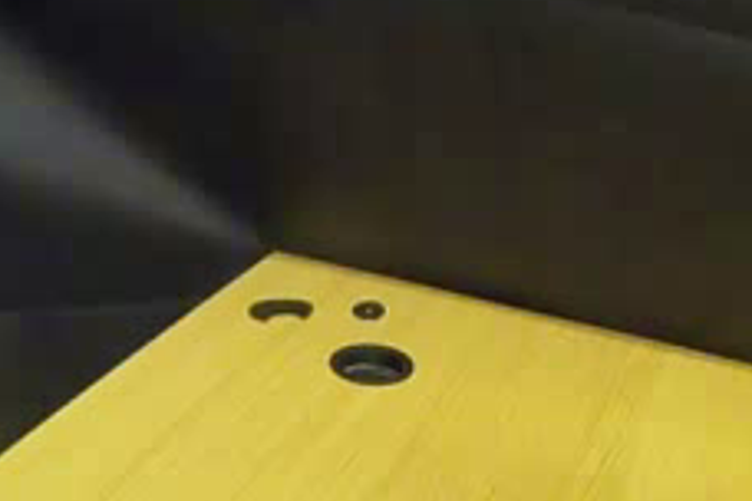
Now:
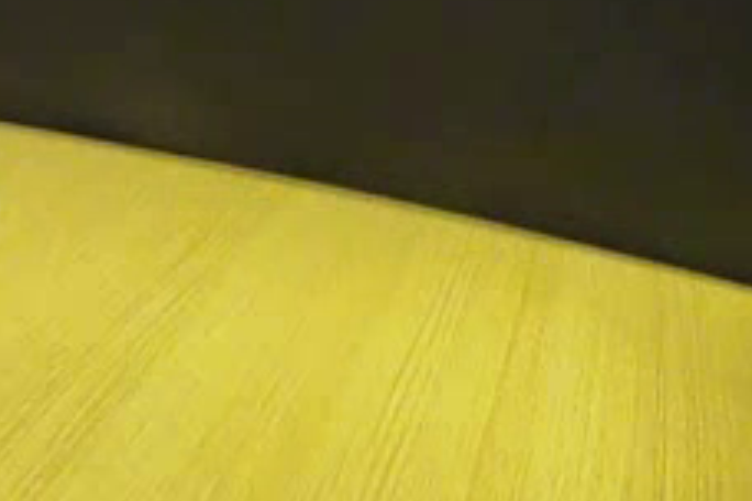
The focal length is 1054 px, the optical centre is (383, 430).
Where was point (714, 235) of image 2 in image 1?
out of view
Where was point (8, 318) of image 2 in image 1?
[473, 470]
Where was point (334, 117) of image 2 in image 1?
[721, 293]
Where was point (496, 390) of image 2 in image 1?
out of view
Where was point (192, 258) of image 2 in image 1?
[609, 417]
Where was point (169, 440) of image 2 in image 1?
out of view
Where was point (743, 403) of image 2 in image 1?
out of view
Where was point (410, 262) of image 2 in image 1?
out of view
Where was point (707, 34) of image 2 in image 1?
out of view
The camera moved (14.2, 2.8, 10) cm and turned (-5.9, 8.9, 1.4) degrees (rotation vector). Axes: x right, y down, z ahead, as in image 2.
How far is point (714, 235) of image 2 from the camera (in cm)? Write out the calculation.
Match in image 1: out of view, so can't triangulate
Estimated depth ≈ 56.6 cm
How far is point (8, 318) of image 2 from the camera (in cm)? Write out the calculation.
Match in image 1: (473, 470)
Lens distortion: too large to triangulate
Estimated depth ≈ 49.1 cm
